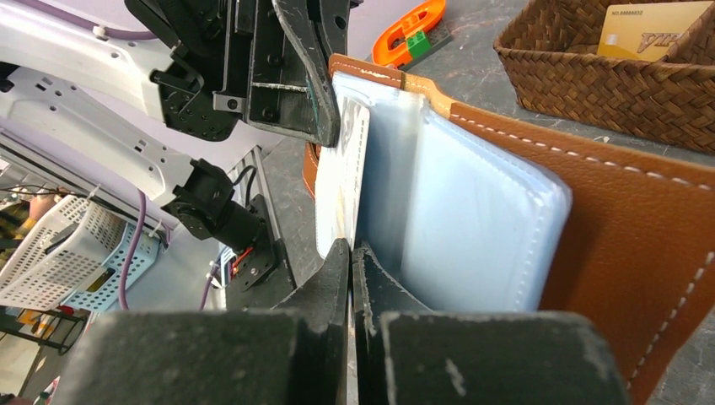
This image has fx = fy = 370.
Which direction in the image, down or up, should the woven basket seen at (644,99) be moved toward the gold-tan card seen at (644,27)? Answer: up
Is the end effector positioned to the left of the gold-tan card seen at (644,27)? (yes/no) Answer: yes
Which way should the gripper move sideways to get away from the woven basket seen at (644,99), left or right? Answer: left
